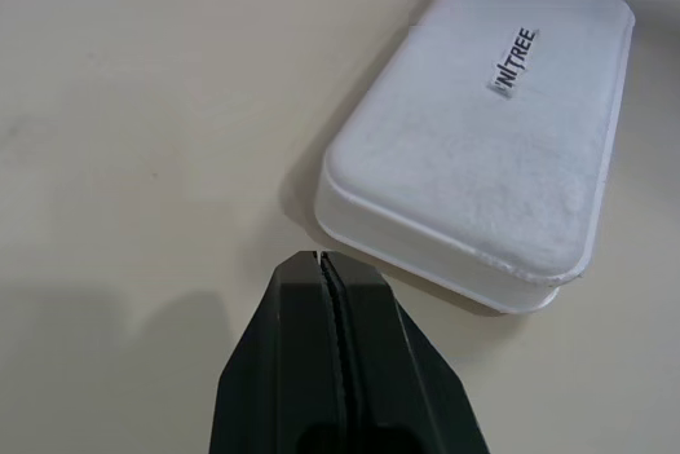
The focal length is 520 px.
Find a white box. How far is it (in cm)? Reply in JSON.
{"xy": [463, 173], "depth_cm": 14.6}
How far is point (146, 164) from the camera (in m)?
0.185
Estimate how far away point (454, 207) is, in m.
0.139
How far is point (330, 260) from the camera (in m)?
0.086
